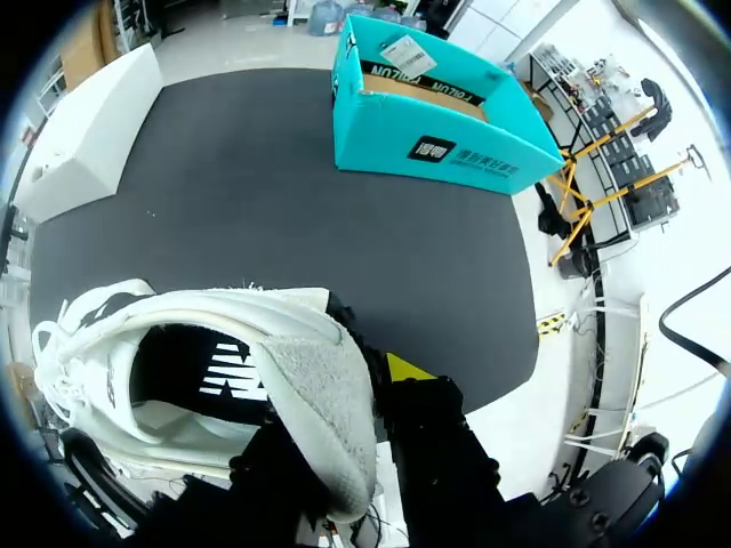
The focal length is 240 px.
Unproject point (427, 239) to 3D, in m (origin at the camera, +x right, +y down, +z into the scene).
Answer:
(0.093, -0.047, 0.365)

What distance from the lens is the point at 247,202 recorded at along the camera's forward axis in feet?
0.98

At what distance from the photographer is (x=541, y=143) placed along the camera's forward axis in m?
0.35

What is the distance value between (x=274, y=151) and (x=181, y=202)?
0.544 feet

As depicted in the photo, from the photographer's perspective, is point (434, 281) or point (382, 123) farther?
point (434, 281)

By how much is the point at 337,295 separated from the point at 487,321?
256 millimetres

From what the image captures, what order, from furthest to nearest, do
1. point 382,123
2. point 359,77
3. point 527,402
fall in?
1. point 527,402
2. point 382,123
3. point 359,77

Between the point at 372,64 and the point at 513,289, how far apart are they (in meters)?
0.55

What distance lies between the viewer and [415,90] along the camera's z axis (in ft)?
1.43

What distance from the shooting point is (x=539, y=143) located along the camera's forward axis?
35.7cm

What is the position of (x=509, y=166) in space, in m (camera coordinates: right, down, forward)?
(0.245, -0.178, 0.337)

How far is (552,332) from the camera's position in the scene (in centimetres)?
147.6

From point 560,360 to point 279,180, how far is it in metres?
2.31

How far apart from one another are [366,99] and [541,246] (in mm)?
1992

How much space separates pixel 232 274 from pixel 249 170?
0.16 metres

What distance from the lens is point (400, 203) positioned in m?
0.36

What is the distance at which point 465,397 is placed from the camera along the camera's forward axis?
334 millimetres

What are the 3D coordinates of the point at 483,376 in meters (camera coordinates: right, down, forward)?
(0.198, 0.183, 0.350)

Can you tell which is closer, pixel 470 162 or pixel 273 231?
pixel 273 231

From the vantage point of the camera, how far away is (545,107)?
1.92 metres

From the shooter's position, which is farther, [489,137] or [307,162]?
[307,162]

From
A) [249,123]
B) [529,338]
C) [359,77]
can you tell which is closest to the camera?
[359,77]

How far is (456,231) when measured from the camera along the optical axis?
385 millimetres
